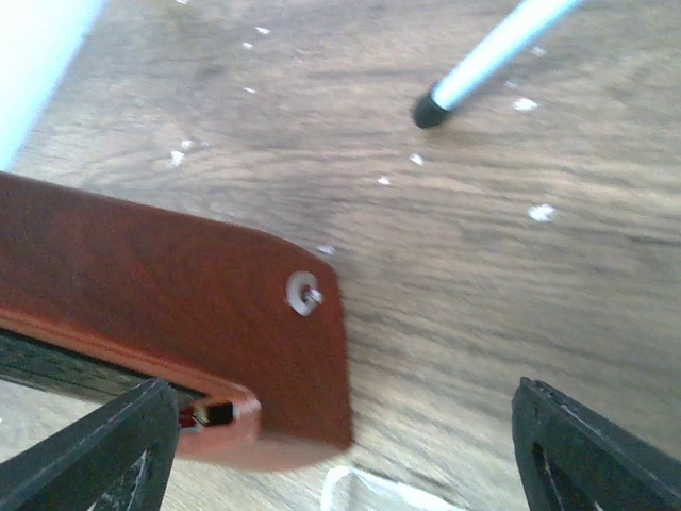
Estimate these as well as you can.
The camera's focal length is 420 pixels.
> What's the z-distance of the point at (437, 318) from the camera?
A) 34.1 centimetres B) 20.4 centimetres
B)
> Compute the depth of the point at (441, 465) in camera coordinates.
A) 10.0 centimetres B) 3.1 centimetres C) 17.9 centimetres D) 5.6 centimetres
C)
> How far is the point at (593, 369) from me, looking through this camera?
A) 31.3 centimetres B) 16.6 centimetres C) 59.2 centimetres
B)
> What's the camera depth reading for the point at (642, 328)?
A) 5.7 centimetres B) 3.4 centimetres C) 9.7 centimetres D) 16.3 centimetres
D)
> What distance separates the point at (226, 119) from the camera?
A) 35.2 centimetres B) 51.3 centimetres C) 74.8 centimetres
A)
